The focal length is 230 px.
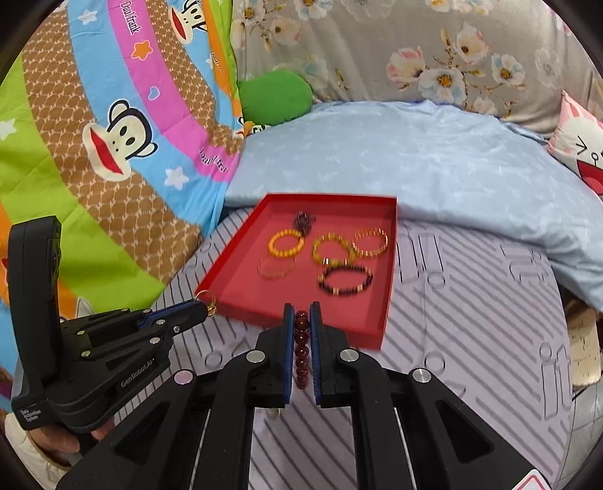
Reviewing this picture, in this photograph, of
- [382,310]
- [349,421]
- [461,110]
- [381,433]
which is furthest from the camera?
[461,110]

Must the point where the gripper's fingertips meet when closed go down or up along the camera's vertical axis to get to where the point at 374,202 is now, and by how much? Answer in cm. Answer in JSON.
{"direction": "up", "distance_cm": 12.2}

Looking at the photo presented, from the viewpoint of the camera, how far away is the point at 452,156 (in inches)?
17.87

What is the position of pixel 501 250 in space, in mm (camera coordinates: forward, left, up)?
(282, -328, 6)

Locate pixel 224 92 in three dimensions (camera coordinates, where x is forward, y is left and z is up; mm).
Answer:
(664, 283, 582)

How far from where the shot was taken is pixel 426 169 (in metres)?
0.426

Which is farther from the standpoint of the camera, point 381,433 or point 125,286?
point 125,286

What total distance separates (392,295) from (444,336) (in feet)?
0.288

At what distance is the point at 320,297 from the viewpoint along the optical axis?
0.305m

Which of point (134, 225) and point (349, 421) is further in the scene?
point (134, 225)

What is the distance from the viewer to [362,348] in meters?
0.239

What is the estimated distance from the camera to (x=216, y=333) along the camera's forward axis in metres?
0.294

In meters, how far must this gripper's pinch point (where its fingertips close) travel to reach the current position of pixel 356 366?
0.064

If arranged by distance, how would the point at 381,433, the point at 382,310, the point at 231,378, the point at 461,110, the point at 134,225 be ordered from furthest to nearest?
the point at 461,110
the point at 134,225
the point at 382,310
the point at 231,378
the point at 381,433

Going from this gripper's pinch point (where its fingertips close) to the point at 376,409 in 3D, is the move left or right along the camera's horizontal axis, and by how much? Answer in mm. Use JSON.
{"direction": "right", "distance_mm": 18}

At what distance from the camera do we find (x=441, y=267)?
29.2 centimetres

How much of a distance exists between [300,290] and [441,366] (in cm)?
20.9

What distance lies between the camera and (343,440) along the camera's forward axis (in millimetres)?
174

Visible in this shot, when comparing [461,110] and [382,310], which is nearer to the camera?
[382,310]

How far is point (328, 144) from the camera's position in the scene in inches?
23.26

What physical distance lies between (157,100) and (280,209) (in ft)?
1.534

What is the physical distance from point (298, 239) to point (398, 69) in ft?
3.022

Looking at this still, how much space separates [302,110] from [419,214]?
81.6 centimetres

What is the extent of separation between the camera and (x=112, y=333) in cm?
12.7

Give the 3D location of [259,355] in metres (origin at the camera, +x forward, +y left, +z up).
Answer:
(0.073, 0.014, -0.034)

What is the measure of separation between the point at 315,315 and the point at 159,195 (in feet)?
1.582

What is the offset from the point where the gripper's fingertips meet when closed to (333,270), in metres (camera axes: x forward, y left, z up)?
(0.202, -0.043, 0.013)
